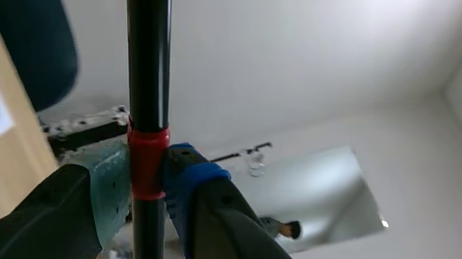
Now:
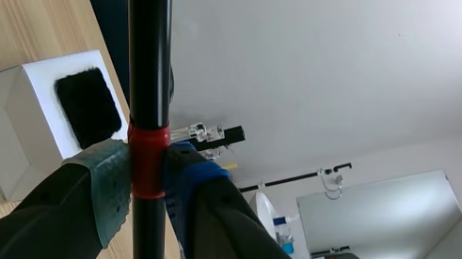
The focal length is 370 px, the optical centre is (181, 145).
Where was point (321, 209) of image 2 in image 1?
[243, 186]
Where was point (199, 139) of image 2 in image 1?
[122, 122]
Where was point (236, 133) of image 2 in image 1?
hidden
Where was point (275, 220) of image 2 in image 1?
hidden
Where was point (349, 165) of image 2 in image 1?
[269, 144]
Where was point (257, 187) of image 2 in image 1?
hidden
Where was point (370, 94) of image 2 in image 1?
[286, 74]
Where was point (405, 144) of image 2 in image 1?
[317, 121]
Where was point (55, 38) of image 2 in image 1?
out of view
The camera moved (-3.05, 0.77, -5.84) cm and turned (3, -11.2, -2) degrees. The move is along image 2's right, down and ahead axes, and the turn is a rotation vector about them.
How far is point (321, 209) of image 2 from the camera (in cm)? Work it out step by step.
In image 1: (243, 186)
Lens distortion: small
Corrected for the turn = (243, 186) rotated by (-3, 11.2, 2) degrees = (320, 212)
Disparity in y = 212 - 209 = 3 px, too small to triangulate
Estimated depth ≈ 259.0 cm
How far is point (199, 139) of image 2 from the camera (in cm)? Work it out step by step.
In image 1: (122, 122)
Lens distortion: small
Corrected for the turn = (122, 122) rotated by (-3, 11.2, 2) degrees = (195, 141)
Disparity in x = 195 - 199 = -4 px, too small to triangulate
Estimated depth ≈ 200.8 cm
